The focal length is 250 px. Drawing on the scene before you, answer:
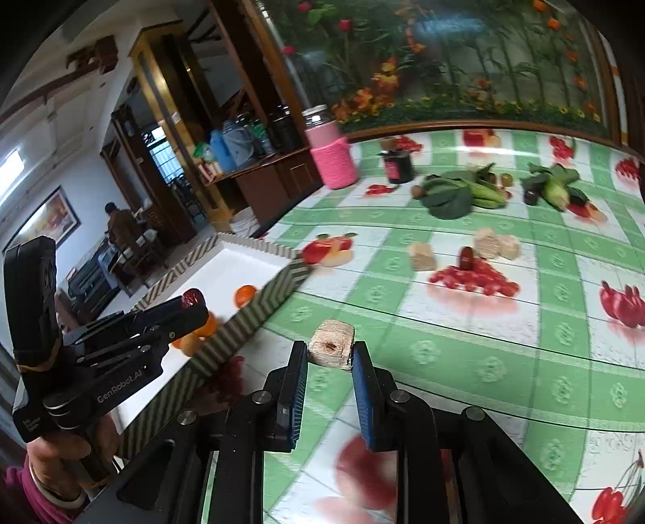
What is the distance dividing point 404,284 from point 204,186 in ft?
7.424

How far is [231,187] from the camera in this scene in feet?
6.418

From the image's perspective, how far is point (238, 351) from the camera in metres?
0.252

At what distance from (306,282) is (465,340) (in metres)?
0.193

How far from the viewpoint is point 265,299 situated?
0.265 meters

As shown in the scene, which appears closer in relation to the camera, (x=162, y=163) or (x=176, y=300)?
(x=176, y=300)

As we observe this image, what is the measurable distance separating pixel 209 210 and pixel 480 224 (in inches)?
95.58

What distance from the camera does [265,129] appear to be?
4.460 ft

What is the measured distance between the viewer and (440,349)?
180 millimetres

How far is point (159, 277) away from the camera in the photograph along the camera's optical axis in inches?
108.25

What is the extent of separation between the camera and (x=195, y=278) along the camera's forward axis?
0.390 m

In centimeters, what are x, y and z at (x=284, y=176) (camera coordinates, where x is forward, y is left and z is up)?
(142.3, 24.6, 68.2)

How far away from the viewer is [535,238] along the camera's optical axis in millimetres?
218

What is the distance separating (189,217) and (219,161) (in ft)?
7.692

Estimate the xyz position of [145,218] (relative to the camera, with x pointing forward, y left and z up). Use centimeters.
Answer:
(311.9, 286.2, 109.1)

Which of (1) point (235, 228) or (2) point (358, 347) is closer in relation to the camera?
(2) point (358, 347)

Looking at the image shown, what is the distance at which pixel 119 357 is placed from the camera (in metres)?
0.103

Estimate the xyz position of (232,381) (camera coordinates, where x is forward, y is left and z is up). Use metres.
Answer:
(0.226, 0.093, -0.095)

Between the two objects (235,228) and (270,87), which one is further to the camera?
(235,228)

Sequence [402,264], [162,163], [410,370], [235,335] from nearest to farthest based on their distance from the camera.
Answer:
[410,370] < [235,335] < [402,264] < [162,163]

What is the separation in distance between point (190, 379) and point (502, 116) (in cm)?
140.5

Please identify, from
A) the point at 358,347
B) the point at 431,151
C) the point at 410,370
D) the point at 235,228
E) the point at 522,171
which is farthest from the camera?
the point at 235,228

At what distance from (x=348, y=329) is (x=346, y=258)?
20.1 cm
